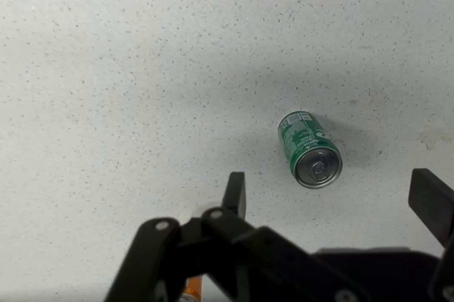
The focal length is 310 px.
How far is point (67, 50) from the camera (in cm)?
33.5
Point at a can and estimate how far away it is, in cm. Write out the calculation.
Position in the image: (304, 136)
Endpoints: (288, 163), (327, 136)
Size in the image = sqrt((327 - 288)^2 + (163 - 136)^2) = 47 px
Actual size: about 5.1 cm
Distance = focal length * actual size / size in the image = 310 * 5.1 / 47 = 33.6 cm
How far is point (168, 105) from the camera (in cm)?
38.0
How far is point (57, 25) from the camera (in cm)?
32.3
